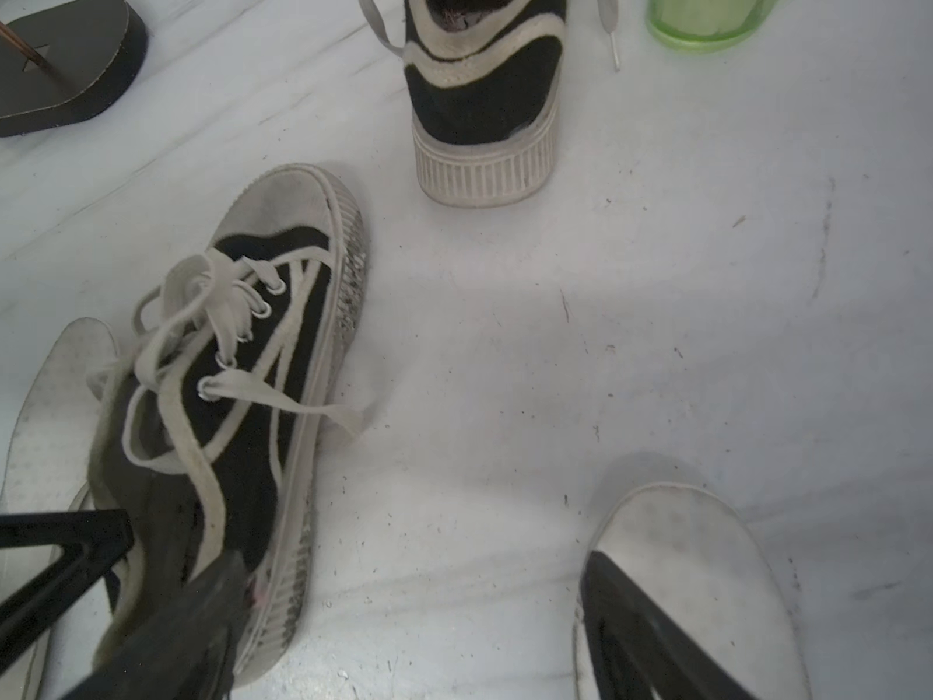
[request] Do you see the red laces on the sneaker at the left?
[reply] The laces on that sneaker are white, not red.
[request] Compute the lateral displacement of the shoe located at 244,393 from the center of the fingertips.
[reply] left: 7.2 centimetres
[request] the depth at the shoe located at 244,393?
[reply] 16.4 centimetres
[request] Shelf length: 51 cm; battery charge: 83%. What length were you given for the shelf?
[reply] 51 cm
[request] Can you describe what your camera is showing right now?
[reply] Two black and white lace-up sneakers sit on a pale, marble-like floor with some debris, along with flat whitish rounded objects, part of a green translucent item, a dark rounded object in a corner, and black gripper parts at the near edge.
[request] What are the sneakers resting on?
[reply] Floor
